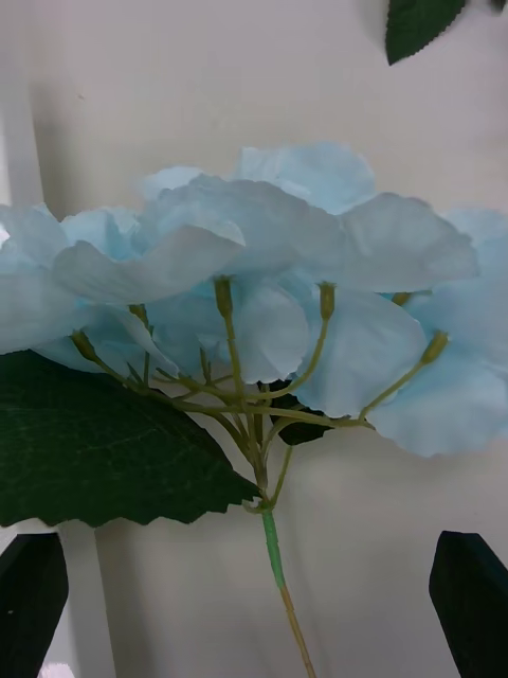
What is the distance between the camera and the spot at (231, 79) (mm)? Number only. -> 190
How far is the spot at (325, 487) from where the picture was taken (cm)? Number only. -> 17.9
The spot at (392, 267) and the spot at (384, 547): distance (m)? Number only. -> 0.145
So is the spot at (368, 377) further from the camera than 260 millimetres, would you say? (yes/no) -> no
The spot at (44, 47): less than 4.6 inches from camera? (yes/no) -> no
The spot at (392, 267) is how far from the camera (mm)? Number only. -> 84
